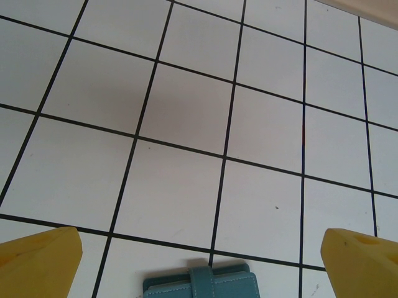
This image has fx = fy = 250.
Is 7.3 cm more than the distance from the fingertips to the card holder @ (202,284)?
no
